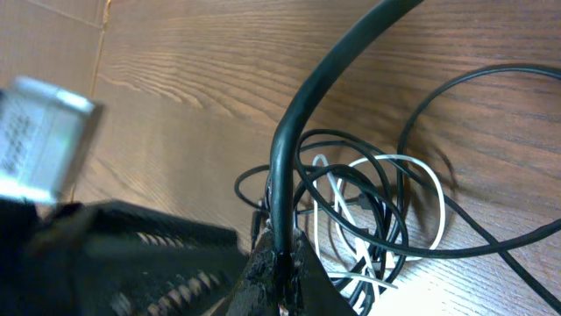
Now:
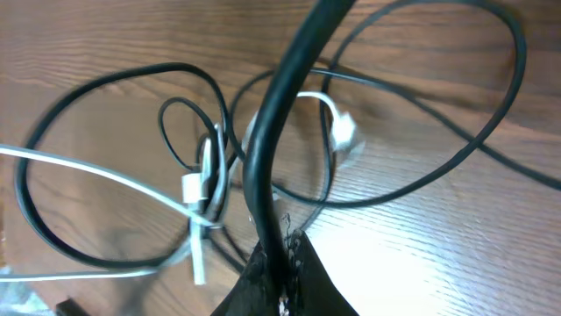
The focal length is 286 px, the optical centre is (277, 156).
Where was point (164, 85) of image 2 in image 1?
[242, 106]
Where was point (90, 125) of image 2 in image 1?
[166, 129]
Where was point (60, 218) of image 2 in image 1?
hidden
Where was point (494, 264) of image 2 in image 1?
out of view
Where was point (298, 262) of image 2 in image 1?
on the gripper
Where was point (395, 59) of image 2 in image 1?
[488, 119]
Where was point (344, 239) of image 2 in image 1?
[405, 289]
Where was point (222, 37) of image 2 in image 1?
[306, 71]
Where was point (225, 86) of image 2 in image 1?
hidden
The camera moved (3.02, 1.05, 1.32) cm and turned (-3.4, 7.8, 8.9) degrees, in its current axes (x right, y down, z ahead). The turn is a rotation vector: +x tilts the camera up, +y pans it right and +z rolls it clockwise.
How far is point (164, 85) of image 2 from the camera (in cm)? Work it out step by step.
Same point in image 1: (242, 106)
Lens distortion: small
Without the rotation = (242, 106) rotated by (3.4, -7.8, -8.9) degrees = (192, 96)
Shift in x = 192 - 164 = 28 px
Pixels from centre = 192 - 277 = -85 px
Depth = (focal length × move right - pixels from centre × move ahead) / shift = (286 × 3.02 - (-85) × 1.32) / 28 = (863.72 - (-112.2)) / 28 = 975.92 / 28 = 34.9 cm
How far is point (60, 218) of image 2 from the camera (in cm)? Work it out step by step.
Same point in image 1: hidden, so can't triangulate
Depth by eye ≈ 52.6 cm
